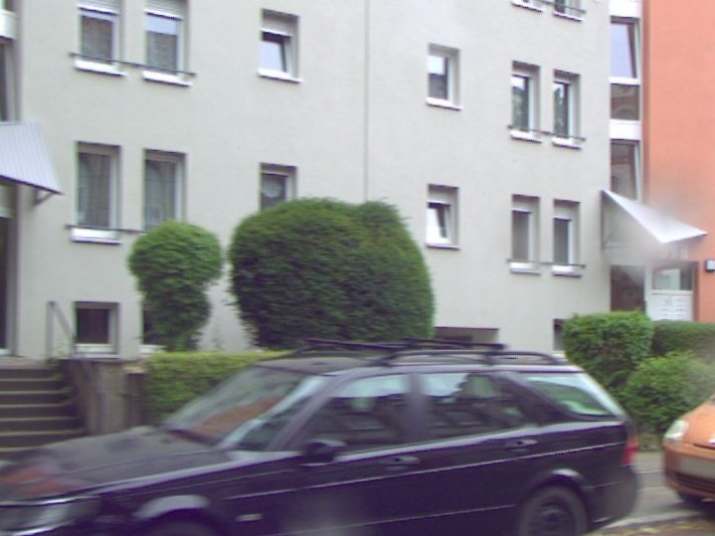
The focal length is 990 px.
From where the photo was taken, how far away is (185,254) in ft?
44.2

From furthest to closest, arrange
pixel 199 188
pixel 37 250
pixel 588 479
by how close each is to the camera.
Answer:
pixel 199 188
pixel 37 250
pixel 588 479

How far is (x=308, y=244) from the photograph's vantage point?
13773 mm

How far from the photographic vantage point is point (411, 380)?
620cm

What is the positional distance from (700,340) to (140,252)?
1022 centimetres

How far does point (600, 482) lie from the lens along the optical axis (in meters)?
6.94

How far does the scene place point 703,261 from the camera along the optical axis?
2235 centimetres

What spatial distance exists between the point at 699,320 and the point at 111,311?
10.4 metres

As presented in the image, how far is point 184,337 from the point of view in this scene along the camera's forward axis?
13700mm

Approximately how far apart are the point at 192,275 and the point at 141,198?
3.92 m

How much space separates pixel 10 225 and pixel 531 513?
440 inches

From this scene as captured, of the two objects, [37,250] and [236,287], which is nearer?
[236,287]

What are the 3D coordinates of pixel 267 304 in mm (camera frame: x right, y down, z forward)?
(-1238, 488, 13666)

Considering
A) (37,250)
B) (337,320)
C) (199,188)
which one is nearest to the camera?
(337,320)

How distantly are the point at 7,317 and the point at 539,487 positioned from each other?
11059mm

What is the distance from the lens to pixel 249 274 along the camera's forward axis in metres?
13.8

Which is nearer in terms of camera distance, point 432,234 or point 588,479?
point 588,479

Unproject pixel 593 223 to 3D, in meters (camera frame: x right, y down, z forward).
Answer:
(5.17, -0.92, 21.85)

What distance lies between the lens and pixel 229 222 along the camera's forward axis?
1732cm

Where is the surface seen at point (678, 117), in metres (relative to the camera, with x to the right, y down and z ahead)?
(7.21, -3.23, 22.61)

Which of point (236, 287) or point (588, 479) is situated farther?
point (236, 287)

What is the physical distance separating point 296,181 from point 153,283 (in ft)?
16.9

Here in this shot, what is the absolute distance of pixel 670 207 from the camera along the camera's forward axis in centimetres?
2234
